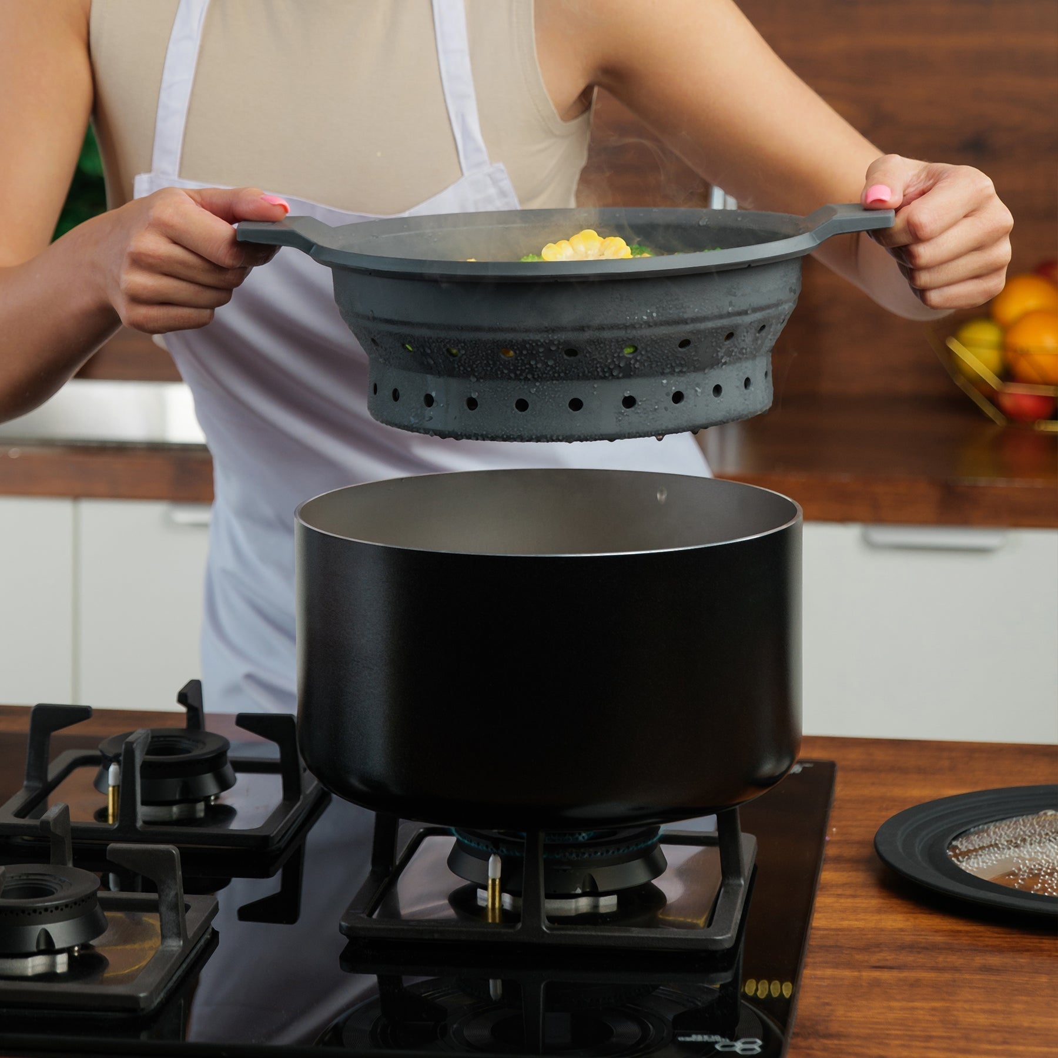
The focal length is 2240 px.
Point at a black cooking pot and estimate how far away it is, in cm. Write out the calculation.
Position in the image: (550, 643)
Endpoints: (301, 648), (800, 643)
Size in pixels = sqrt((800 - 301)^2 + (648 - 643)^2) = 499 px
True size: about 23.7 cm
Distance from the camera = focal length * true size / size in pixels = 2240 * 23.7 / 499 = 106.4 cm
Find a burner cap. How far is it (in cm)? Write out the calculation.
Position in the image: (565, 860)
Endpoints: (449, 858), (665, 860)
Size in pixels = sqrt((665 - 449)^2 + (860 - 858)^2) = 216 px
True size: about 10.7 cm
Distance from the camera = focal length * true size / size in pixels = 2240 * 10.7 / 216 = 111.0 cm
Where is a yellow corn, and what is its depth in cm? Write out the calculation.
Position in the image: (586, 248)
Endpoints: (539, 252), (628, 245)
Size in pixels = sqrt((628 - 539)^2 + (252 - 245)^2) = 89 px
True size: about 4.3 cm
Distance from the camera = focal length * true size / size in pixels = 2240 * 4.3 / 89 = 108.2 cm
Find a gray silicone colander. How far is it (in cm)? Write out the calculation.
Position in the image: (566, 317)
Endpoints: (238, 237), (889, 221)
Size in pixels = sqrt((889 - 238)^2 + (237 - 221)^2) = 651 px
True size: about 30.1 cm
Distance from the camera = focal length * true size / size in pixels = 2240 * 30.1 / 651 = 103.6 cm
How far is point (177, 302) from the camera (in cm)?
119.5
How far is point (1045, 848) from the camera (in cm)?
115.3
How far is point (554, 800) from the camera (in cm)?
105.1
